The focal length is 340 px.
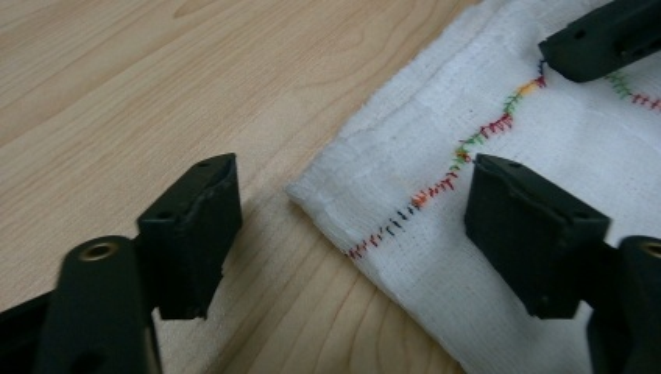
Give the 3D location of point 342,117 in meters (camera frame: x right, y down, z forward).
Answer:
(0.004, -0.025, 0.121)

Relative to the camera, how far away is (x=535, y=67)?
0.122 metres

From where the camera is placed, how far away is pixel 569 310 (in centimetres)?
6.7

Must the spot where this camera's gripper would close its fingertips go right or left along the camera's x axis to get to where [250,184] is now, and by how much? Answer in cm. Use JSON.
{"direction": "left", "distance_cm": 3.1}

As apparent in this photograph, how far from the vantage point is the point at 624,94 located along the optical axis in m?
0.125

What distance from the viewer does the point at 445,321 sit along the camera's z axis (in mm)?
79

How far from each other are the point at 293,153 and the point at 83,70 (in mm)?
87

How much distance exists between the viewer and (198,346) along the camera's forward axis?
0.089 metres

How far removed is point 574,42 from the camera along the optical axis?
10.6 centimetres

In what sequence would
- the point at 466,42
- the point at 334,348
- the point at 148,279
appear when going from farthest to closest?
the point at 466,42 → the point at 334,348 → the point at 148,279

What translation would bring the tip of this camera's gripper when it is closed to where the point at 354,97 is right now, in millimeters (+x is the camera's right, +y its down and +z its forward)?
(4, -29, 18)

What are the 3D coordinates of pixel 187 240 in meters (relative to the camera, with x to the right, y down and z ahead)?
(-0.027, 0.010, 0.064)

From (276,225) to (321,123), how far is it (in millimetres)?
40

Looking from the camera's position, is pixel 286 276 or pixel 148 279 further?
pixel 286 276

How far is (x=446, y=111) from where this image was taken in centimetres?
10.1

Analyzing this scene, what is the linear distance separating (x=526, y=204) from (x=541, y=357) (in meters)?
0.036

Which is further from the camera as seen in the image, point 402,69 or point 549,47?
point 402,69

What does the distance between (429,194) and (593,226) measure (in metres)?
0.035

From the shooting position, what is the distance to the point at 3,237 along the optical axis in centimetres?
9.9

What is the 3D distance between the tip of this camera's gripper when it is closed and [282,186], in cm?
2.1

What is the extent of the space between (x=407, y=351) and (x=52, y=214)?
11.2cm

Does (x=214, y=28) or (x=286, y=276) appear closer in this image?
(x=286, y=276)

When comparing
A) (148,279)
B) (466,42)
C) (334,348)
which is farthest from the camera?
(466,42)

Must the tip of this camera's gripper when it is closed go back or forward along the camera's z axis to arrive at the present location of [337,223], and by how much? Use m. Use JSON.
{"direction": "back", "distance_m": 0.026}

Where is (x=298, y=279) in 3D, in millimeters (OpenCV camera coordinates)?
(-9, 27, 98)

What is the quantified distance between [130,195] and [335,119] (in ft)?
0.236

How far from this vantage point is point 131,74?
0.412 feet
